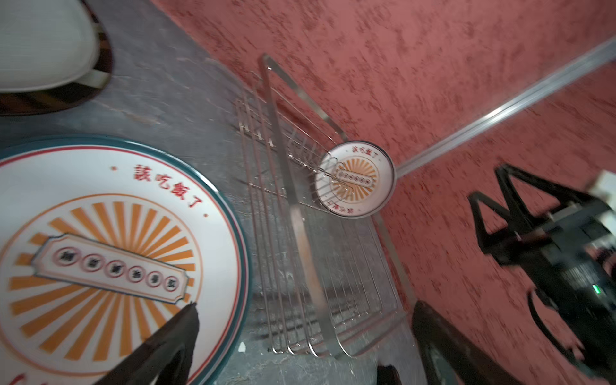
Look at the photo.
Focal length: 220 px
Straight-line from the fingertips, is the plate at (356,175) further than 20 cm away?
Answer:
Yep
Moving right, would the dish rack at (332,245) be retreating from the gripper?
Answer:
Yep
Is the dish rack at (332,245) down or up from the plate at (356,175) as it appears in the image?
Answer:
Down
